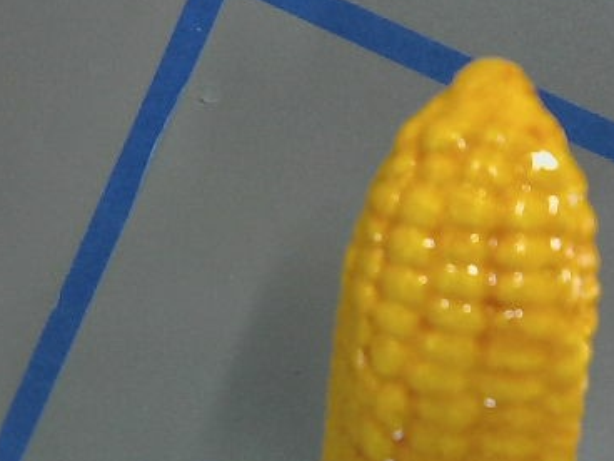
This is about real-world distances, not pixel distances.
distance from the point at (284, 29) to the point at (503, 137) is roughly 10.4cm
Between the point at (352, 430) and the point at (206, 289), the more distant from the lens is the point at (206, 289).
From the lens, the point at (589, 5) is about 20.5cm away.
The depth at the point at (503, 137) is 13.1cm.
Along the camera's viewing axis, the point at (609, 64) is 20.8cm out.
